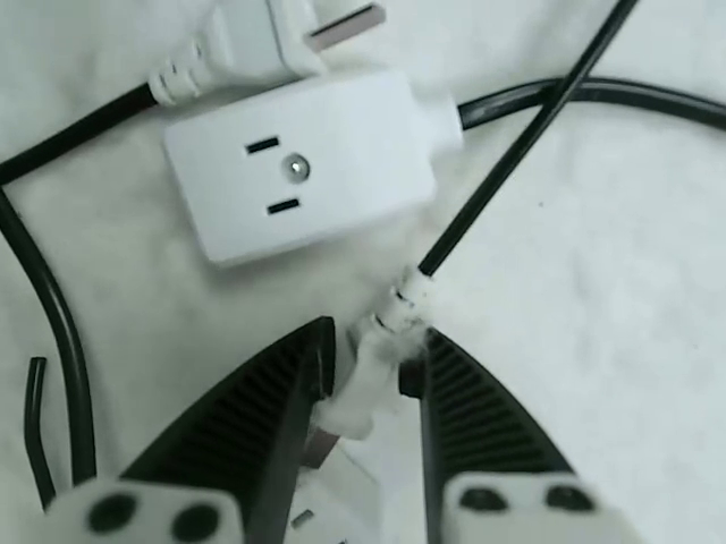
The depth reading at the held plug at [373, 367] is 11.9 cm.
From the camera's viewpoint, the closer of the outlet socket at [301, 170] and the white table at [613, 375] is the outlet socket.
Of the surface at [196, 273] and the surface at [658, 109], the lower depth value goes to the surface at [658, 109].
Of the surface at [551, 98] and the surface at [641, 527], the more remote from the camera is the surface at [641, 527].
